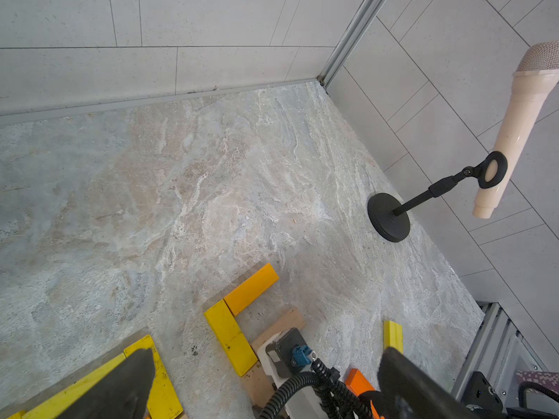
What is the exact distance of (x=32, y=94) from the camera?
0.325m

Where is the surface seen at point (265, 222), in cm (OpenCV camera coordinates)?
(-2.7, 2.2, 41.7)

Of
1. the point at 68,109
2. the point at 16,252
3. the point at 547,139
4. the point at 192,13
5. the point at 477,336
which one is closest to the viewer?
the point at 16,252

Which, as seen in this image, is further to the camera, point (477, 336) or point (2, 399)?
point (477, 336)

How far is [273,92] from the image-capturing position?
584mm

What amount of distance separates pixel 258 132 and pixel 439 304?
52.0cm

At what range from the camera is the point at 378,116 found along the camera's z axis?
0.675 m

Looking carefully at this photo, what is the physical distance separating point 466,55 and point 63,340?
0.794 m

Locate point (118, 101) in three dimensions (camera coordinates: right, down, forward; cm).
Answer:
(-27.8, -17.3, 39.9)

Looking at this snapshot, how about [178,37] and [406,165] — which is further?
[406,165]

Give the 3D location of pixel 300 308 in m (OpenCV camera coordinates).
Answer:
(0.031, 0.149, 0.377)

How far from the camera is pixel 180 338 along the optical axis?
0.942 feet

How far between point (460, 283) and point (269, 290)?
1.657 feet

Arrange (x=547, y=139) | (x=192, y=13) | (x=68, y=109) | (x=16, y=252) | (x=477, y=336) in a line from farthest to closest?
(x=477, y=336), (x=547, y=139), (x=192, y=13), (x=68, y=109), (x=16, y=252)

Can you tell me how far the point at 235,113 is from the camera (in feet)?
1.633

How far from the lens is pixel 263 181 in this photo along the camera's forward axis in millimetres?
455

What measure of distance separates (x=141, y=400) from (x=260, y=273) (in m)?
0.283

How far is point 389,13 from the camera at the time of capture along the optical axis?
1.927ft

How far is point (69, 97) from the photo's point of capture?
1.175 feet

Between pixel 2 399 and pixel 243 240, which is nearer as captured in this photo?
pixel 2 399

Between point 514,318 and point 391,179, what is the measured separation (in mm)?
423

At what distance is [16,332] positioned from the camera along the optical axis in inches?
8.81

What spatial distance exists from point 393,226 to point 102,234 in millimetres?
545
